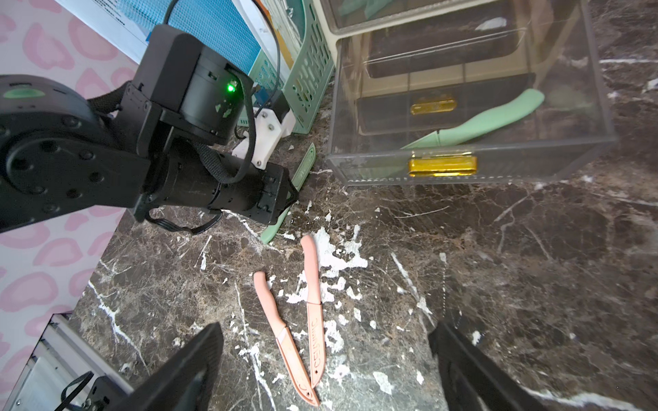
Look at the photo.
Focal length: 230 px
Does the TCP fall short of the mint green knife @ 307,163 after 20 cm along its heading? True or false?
True
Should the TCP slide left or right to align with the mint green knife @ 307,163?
I'm going with left.
